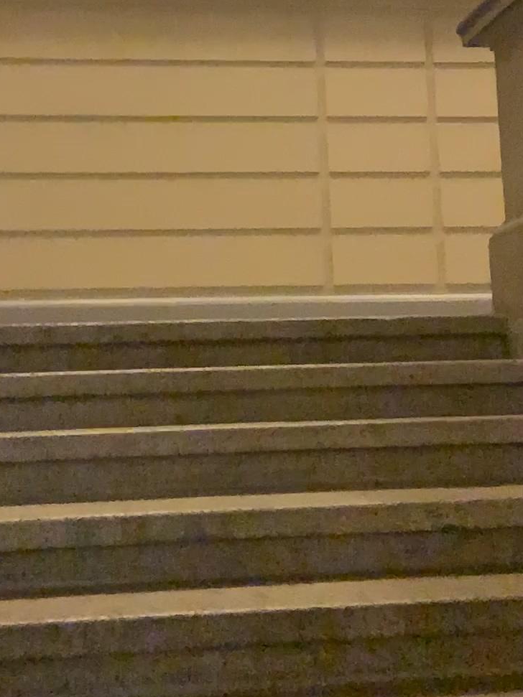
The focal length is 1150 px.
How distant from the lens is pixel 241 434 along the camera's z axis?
9.67 feet

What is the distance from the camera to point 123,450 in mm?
2806

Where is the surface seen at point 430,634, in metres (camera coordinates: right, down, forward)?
(0.31, 0.52, 2.18)

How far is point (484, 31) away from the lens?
3.57 meters

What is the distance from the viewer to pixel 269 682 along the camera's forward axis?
2065mm

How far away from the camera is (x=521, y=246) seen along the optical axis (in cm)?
339

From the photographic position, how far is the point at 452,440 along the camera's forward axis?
2.98m

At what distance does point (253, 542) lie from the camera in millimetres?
2457

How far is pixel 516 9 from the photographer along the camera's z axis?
3.45 m

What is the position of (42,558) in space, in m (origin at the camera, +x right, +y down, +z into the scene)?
(-0.44, 0.42, 2.36)

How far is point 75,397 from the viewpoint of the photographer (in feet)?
10.1

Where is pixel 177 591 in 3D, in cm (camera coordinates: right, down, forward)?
(-16, 46, 223)
